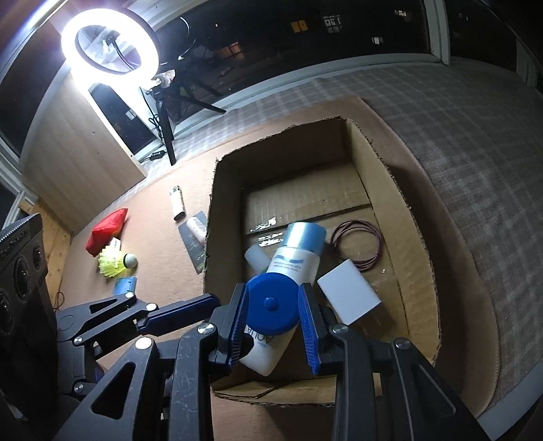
[request] distance from camera to the small white tube @ <256, 258>? Tell me briefly.
[reply] The camera is 8.6 inches from the small white tube @ <256, 258>.
[request] How much farther away does point <125, 238> sit than point <438, 157>? Tell me briefly.
[reply] Looks like 6.9 inches.
[request] Find the distance between the white block @ <350, 292> and the camera. Tell me briefly.
[reply] Roughly 6.1 inches.
[request] How far from the camera would you say the red pouch @ <107, 231> is? Tell me briefly.
[reply] It's about 13.6 inches away.
